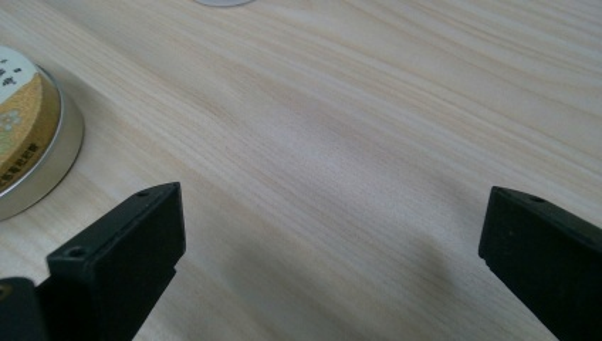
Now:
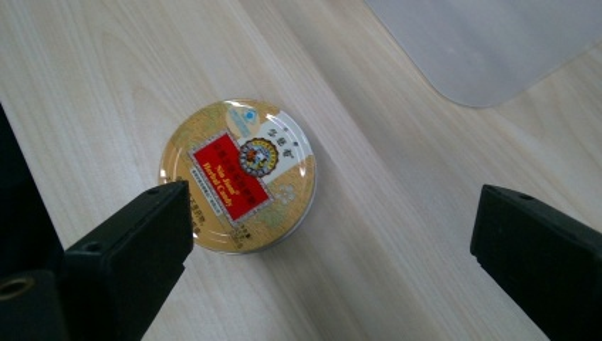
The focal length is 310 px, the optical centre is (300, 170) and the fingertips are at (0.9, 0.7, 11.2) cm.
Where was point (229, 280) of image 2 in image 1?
out of view
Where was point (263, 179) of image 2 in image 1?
out of view
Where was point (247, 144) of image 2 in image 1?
out of view
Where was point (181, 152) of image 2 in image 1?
out of view
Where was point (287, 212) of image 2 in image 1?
[12, 136]
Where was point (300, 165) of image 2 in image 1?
[25, 87]
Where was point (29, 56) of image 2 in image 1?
out of view
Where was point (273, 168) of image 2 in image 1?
out of view
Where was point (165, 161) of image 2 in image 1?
out of view
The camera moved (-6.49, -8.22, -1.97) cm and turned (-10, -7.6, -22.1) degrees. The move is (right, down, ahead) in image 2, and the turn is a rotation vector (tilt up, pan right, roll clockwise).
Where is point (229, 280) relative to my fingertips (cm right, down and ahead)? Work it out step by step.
In image 1: out of view, so can't triangulate
Depth by eye: about 14.7 cm
Right of the camera = (x - centre x) * depth / focal length = (229 - 300) * 14.7 / 310 = -3.4 cm
Down from the camera = (y - centre y) * depth / focal length = (280 - 170) * 14.7 / 310 = 5.2 cm
Offset = (right, down, depth) - fingertips = (-3.4, 5.2, 14.7) - (0.9, 0.7, 11.2) = (-4.3, 4.5, 3.5) cm
Would the fingertips close on that exact spot? no
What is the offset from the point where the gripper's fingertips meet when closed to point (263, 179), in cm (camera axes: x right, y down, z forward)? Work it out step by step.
In image 1: out of view, so can't triangulate
Depth by eye: about 13.5 cm
Right of the camera = (x - centre x) * depth / focal length = (263 - 300) * 13.5 / 310 = -1.6 cm
Down from the camera = (y - centre y) * depth / focal length = (179 - 170) * 13.5 / 310 = 0.4 cm
Offset = (right, down, depth) - fingertips = (-1.6, 0.4, 13.5) - (0.9, 0.7, 11.2) = (-2.5, -0.3, 2.3) cm
Would the fingertips close on that exact spot? no
